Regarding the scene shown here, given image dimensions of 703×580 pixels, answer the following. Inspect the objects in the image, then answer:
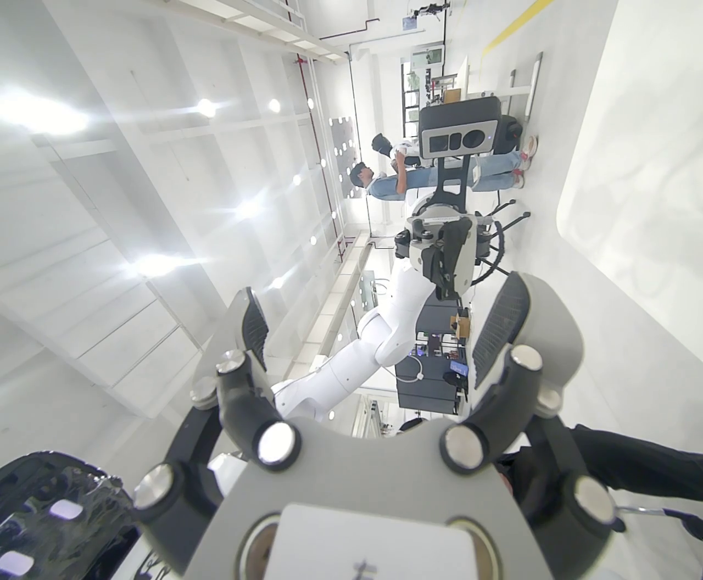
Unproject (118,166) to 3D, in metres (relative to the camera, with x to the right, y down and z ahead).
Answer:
(-2.969, -1.229, 2.871)

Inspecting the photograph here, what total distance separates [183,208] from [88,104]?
127.9 cm

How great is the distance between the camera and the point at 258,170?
4.611 metres

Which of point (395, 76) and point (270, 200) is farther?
point (395, 76)

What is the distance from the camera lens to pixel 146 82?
3.015m

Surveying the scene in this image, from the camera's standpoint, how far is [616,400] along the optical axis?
1.236 m

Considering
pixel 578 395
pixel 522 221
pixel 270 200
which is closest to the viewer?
pixel 578 395

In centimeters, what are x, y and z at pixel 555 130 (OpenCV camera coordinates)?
(136.1, -104.7, 182.5)

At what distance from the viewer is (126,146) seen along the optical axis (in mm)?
2847

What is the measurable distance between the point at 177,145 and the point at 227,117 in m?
1.046

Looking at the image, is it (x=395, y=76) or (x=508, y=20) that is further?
(x=395, y=76)

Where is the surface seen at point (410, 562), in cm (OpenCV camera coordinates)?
(0.7, 5.0, 4.2)

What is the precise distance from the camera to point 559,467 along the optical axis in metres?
0.061

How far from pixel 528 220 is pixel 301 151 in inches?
203.45

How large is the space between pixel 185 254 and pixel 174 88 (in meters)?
2.233

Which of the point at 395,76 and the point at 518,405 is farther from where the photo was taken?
the point at 395,76

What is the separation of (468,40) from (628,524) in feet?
19.189

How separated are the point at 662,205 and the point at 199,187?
4.582 metres

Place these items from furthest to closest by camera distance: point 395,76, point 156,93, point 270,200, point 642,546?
point 395,76 > point 270,200 > point 156,93 > point 642,546

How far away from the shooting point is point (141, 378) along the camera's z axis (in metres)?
3.131

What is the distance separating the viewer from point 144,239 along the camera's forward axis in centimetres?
312.4

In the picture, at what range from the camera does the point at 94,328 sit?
108.13 inches

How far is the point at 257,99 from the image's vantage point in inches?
181.63
